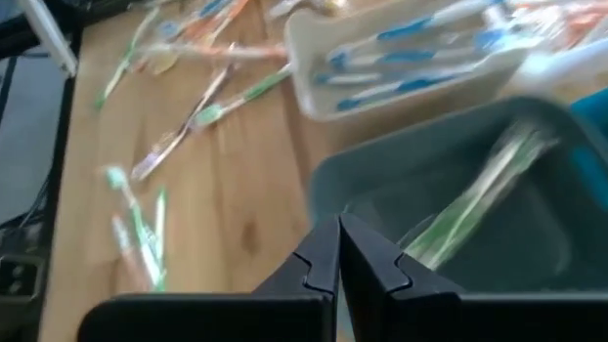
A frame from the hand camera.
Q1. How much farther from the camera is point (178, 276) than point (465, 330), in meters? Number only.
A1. 0.293

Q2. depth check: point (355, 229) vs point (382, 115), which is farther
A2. point (382, 115)

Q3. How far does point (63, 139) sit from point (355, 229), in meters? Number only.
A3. 0.512

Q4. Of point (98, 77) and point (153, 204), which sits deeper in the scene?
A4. point (98, 77)

